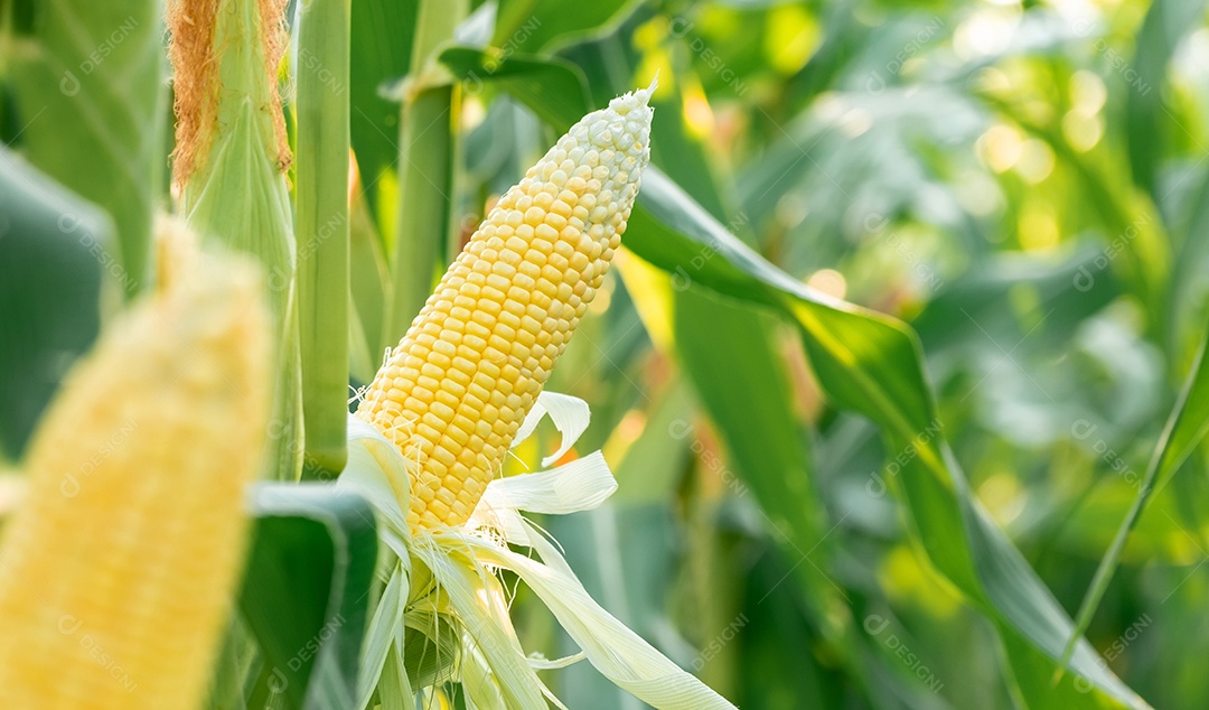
Find the depth of the corn cob at [507, 314].
Answer: About 22.4 inches.
What's the distance from my viewpoint to point [318, 306]?
Answer: Looks like 21.6 inches.
Next, the distance between the corn cob at [507, 314] and point [85, 573].
Answer: Around 8.2 inches.
How much distance separates the camera from point [85, 573]?
Answer: It's about 15.5 inches away.
